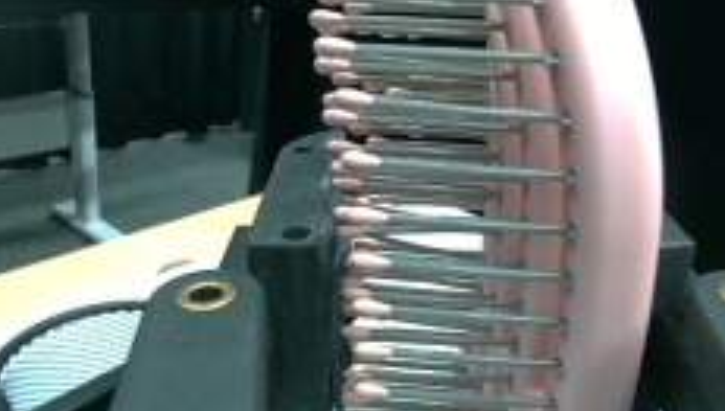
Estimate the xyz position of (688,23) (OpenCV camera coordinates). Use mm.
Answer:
(516, -287, 1051)

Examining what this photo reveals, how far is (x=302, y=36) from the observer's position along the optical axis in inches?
59.36

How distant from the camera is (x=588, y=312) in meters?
0.077

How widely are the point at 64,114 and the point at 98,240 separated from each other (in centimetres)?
33.3

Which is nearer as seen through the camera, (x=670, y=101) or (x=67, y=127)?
(x=670, y=101)

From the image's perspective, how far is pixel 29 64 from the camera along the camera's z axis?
1.967 metres

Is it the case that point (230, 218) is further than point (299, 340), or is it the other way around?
point (230, 218)

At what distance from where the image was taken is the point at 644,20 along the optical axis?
3.597 ft

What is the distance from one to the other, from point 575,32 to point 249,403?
2.08 inches

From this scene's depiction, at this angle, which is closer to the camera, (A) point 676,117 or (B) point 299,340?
(B) point 299,340

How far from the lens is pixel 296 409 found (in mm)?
89

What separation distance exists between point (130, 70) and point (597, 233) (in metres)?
2.435

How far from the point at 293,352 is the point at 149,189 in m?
2.205

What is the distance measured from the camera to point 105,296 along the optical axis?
0.492 m

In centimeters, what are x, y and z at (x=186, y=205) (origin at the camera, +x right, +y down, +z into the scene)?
(-53.3, 0.1, 211.2)

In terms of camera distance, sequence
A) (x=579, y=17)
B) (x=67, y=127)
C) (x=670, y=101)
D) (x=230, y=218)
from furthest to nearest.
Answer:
(x=67, y=127) → (x=670, y=101) → (x=230, y=218) → (x=579, y=17)

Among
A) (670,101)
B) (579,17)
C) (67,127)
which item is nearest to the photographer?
(579,17)

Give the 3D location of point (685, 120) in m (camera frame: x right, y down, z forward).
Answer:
(0.528, -0.138, 1.086)

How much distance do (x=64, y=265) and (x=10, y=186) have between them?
179.6cm

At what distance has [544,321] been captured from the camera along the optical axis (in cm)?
8.2

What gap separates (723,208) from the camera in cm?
107.6

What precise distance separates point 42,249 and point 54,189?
1.246 feet

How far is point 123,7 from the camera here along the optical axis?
3.934ft
